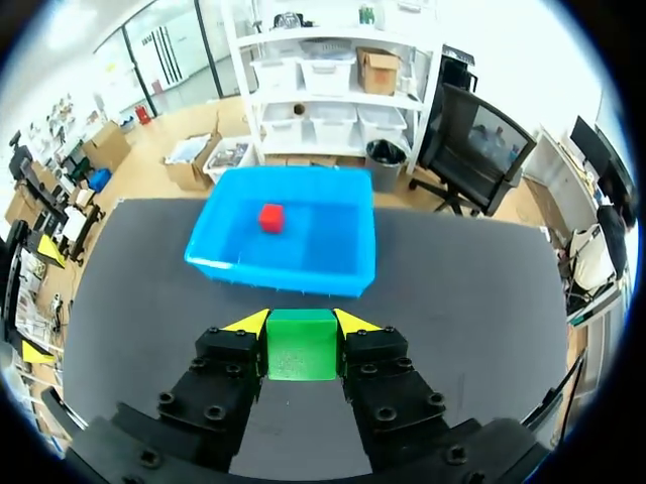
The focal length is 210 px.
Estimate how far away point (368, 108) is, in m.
1.281
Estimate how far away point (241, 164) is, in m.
1.298
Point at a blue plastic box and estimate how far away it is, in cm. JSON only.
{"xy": [321, 254], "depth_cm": 29.8}
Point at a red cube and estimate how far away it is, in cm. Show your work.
Location: (273, 217)
Edge pixels: (269, 232), (274, 203)
Apparent span = sqrt((274 - 269)^2 + (232 - 203)^2) = 29 px
Real span: about 4.3 cm
Distance = focal length * real span / apparent span = 210 * 4.3 / 29 = 31.1 cm
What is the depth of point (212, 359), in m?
0.069
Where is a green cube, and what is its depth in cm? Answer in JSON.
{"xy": [301, 335], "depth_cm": 9.2}
